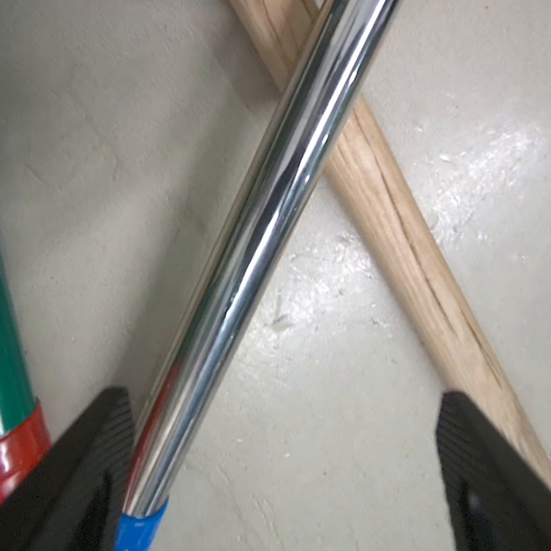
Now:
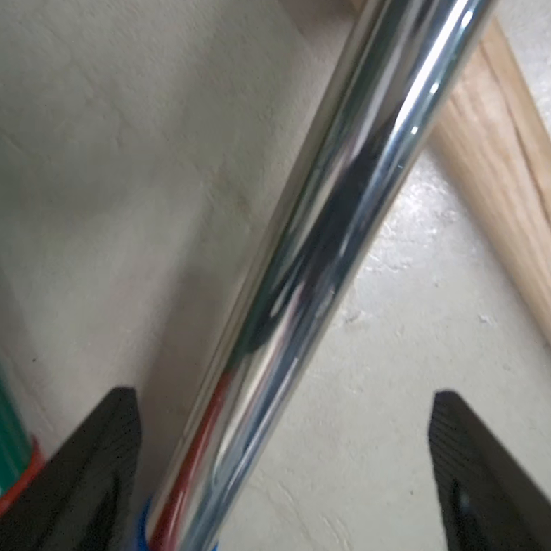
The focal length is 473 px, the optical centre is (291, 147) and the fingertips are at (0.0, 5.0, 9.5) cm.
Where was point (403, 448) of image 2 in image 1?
[318, 432]
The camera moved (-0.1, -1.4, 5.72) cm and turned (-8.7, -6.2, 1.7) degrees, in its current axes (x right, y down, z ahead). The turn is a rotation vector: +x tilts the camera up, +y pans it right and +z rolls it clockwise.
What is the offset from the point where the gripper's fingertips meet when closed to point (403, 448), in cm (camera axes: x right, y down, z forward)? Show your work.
In image 1: (318, 432)
Lens distortion: small
Corrected for the turn = (318, 432) rotated by (8.7, 6.2, -1.7) degrees = (373, 343)
Shift in y = 343 - 448 = -105 px
Pixels from centre = 343 - 147 = 196 px
Depth = (focal length * move down - pixels from centre * move ahead) / shift = (473 * (-1.4) - 196 * 5.72) / (-105) = (-662.2 - 1121.12) / (-105) = -1783.32 / (-105) = 17.0 cm
Right of the camera ~ 4.1 cm
Down from the camera ~ 10.2 cm
Offset = (right, down, depth) - fingertips = (4.1, 10.2, 17.0) - (0.0, 5.0, 9.5) = (4.1, 5.2, 7.5) cm
Would closing now pinch that exact spot? no
